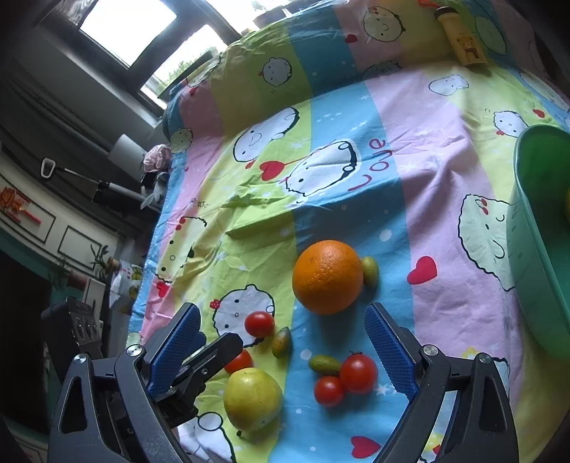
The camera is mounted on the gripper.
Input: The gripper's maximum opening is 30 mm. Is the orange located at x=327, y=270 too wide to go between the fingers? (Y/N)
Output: Y
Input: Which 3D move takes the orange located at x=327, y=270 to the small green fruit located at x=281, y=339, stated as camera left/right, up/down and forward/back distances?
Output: 34 mm to the left, 70 mm down, 31 mm forward
